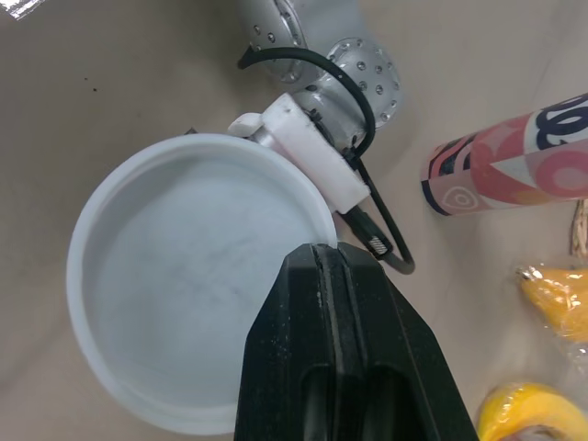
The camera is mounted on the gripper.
For this image, is the camera closer to the lid at pixel (192,277) or not, when compared with the spot at pixel (327,54)? Yes or no?
Yes

What's the distance to the spot at pixel (333,113) from the camera position?
~18.8 cm

Is the separation between the spot at pixel (251,185) and the camera under 7 cm? Yes or no?
No

The spot at pixel (197,254) closer than 20 cm to the lens? Yes or no?
Yes

Tell me if the spot at pixel (106,88) is nearer to the camera than 9.1 cm. Yes or no?
No

What's the depth to the spot at pixel (356,324)?
~6.2 cm

